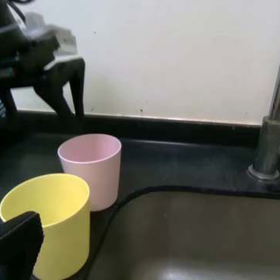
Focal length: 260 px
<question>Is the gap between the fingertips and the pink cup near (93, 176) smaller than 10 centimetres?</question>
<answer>nope</answer>
